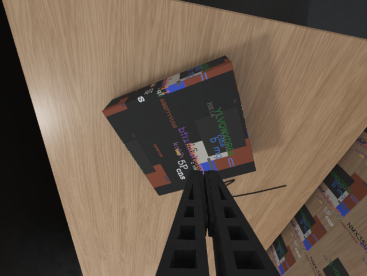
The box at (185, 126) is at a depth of 0.284 metres.
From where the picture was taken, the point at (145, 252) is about 0.590 metres away.
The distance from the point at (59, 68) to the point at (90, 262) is 0.636 metres.
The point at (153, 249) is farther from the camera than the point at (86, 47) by 0.311 metres.
